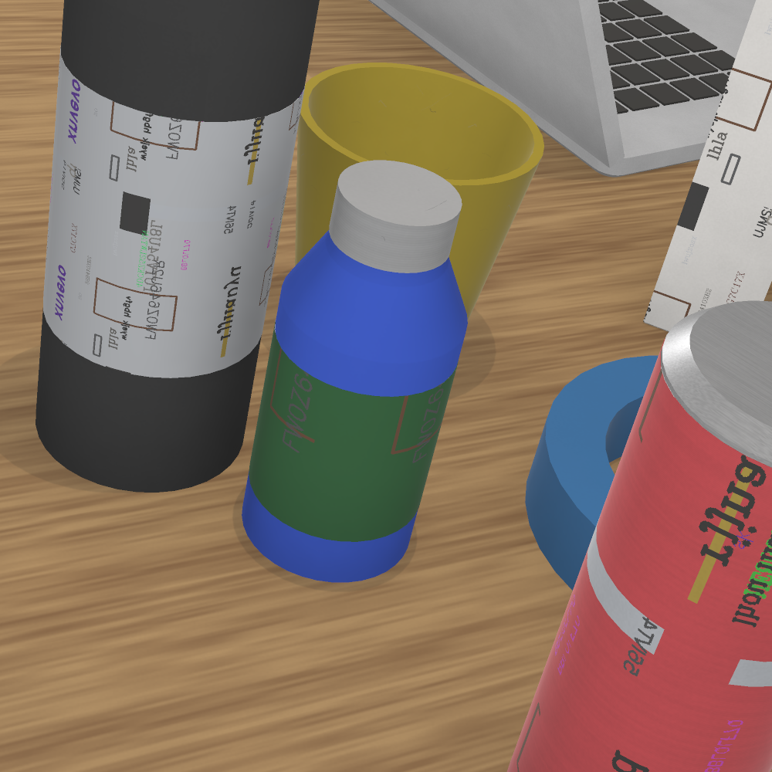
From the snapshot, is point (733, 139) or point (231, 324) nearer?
point (231, 324)

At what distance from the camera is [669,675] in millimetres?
297

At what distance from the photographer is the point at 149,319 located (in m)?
0.387

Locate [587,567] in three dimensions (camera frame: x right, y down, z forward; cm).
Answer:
(4.1, 3.7, 31.4)

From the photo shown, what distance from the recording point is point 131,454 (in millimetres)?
413

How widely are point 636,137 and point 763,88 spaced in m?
0.152

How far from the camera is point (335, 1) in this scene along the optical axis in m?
0.715

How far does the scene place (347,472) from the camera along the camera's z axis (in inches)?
15.15

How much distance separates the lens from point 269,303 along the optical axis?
0.507 m

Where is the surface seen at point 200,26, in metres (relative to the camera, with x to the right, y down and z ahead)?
(-0.041, -0.080, 0.341)

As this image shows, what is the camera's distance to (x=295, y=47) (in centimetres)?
35.9

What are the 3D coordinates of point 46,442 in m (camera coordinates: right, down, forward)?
(-0.094, 0.016, 0.427)

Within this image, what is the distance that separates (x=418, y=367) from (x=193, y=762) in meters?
0.106

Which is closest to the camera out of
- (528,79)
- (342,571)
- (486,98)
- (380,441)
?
(380,441)

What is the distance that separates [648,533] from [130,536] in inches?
6.59

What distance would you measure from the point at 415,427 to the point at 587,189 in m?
0.258

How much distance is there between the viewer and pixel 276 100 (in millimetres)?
363

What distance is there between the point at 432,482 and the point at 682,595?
0.168 m

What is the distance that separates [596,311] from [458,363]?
0.068 m

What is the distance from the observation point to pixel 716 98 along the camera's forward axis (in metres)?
0.680

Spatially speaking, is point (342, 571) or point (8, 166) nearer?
point (342, 571)

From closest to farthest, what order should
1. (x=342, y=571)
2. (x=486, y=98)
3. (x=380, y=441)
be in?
(x=380, y=441)
(x=342, y=571)
(x=486, y=98)
